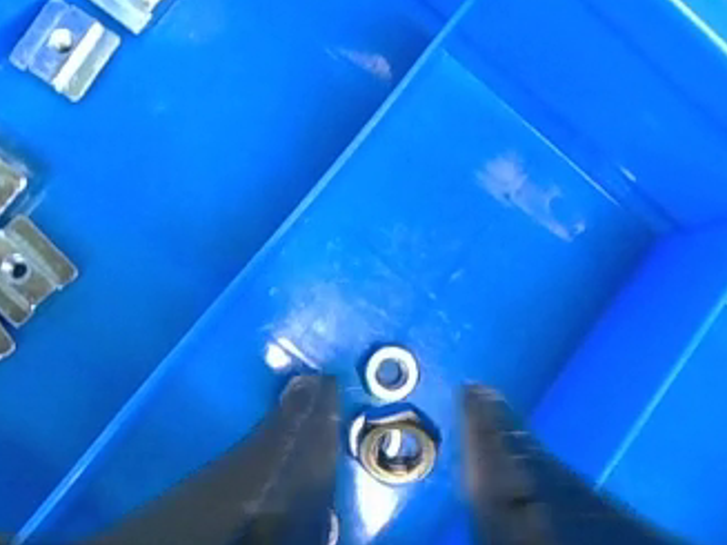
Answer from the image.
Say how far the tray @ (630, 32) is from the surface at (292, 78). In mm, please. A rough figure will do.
89 mm
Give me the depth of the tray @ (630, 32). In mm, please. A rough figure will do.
173 mm
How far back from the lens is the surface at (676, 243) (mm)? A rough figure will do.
224 mm
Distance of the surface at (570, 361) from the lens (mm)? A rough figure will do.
231 mm
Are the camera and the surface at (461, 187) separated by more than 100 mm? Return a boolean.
true
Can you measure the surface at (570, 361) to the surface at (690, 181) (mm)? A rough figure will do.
58 mm
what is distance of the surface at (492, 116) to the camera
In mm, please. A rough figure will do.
232 mm
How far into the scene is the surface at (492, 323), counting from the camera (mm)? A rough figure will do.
229 mm
